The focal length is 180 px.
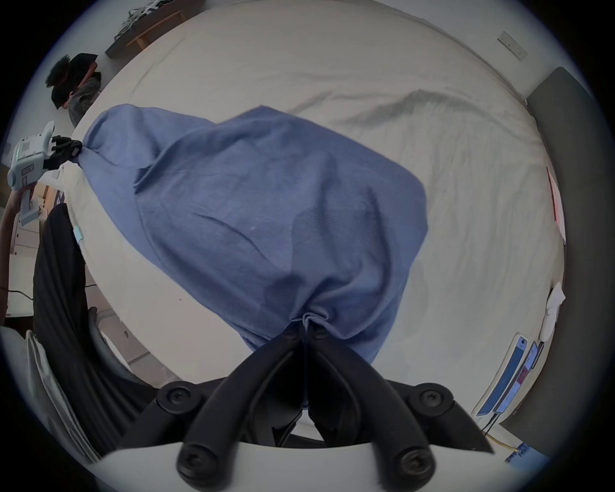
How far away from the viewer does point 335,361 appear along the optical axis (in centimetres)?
6.8

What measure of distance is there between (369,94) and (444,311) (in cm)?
25.2

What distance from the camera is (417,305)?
0.142m

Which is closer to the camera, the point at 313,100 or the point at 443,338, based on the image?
the point at 443,338

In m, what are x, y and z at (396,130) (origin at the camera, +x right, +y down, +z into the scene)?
(0.094, -0.123, 0.152)

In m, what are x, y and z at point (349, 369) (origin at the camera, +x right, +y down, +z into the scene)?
(0.017, 0.050, 0.061)

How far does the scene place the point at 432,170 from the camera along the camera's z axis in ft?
0.487

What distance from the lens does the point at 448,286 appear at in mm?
140

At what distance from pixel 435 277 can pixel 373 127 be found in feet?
0.528

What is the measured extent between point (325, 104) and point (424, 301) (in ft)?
0.734

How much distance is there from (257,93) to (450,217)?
257mm

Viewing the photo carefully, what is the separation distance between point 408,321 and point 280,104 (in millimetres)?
257

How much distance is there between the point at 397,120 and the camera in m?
0.153

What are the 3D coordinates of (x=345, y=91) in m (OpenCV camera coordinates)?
(0.044, -0.180, 0.158)

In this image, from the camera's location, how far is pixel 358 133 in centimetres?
15.4

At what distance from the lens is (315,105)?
0.517ft

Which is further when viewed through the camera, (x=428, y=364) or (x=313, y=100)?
(x=313, y=100)

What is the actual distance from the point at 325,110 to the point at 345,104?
25 millimetres

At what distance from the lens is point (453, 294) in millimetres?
139

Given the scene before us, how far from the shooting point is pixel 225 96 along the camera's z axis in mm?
163
